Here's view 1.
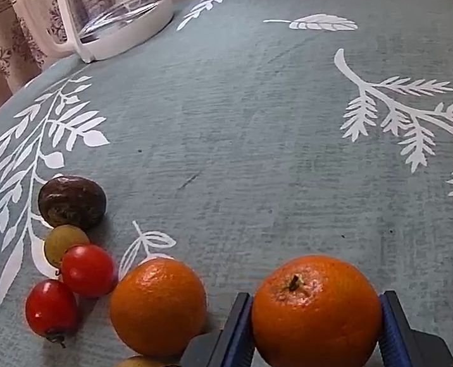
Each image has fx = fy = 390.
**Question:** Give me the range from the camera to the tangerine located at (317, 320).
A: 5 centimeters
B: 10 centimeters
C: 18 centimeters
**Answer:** B

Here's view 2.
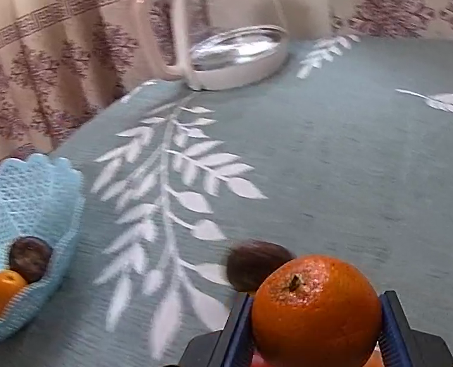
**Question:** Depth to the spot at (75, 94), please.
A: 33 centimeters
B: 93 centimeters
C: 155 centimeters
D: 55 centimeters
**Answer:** B

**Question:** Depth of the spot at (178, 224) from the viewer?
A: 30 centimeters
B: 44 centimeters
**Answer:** A

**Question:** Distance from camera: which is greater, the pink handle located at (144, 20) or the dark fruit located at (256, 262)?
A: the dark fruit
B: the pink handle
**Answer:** B

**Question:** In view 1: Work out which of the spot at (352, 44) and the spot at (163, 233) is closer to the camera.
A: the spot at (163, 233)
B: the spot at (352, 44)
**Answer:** A

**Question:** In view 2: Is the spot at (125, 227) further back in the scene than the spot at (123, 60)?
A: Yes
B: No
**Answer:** B

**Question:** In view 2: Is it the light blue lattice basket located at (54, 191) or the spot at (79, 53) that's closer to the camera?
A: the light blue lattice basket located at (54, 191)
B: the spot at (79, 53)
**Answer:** A

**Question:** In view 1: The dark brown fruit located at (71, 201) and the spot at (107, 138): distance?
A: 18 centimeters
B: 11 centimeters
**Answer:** B

